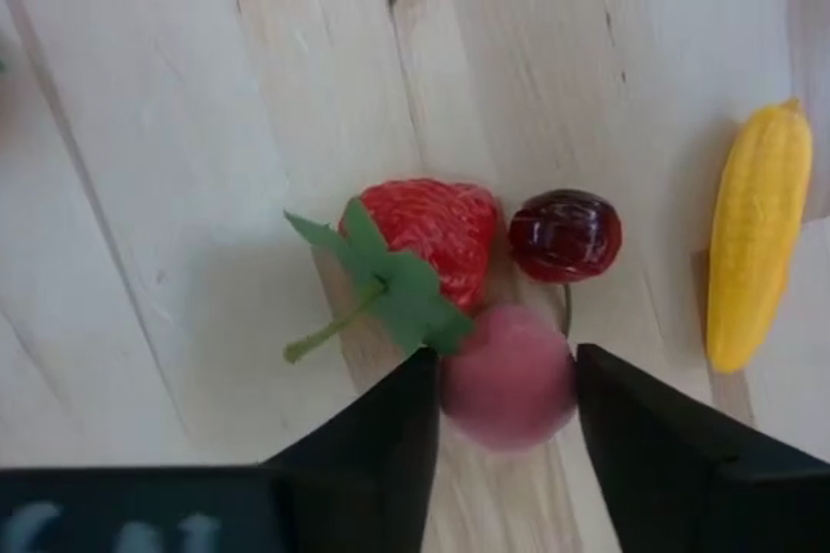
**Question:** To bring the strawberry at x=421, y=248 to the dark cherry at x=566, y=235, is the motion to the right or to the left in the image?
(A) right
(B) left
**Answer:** A

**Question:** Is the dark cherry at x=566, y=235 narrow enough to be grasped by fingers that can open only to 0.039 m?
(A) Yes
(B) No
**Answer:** A

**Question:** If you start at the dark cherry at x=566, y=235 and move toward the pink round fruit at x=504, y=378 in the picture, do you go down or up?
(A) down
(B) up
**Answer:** A

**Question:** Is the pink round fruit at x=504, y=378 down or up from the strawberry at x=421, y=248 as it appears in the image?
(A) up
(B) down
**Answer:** B

